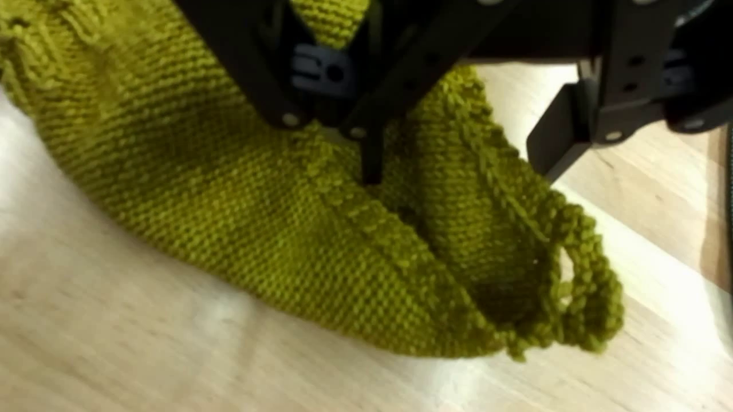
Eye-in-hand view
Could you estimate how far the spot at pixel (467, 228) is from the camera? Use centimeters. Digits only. 15.3
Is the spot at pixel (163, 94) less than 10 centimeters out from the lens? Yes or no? No
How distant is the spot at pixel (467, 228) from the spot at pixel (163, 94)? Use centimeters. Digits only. 11.3
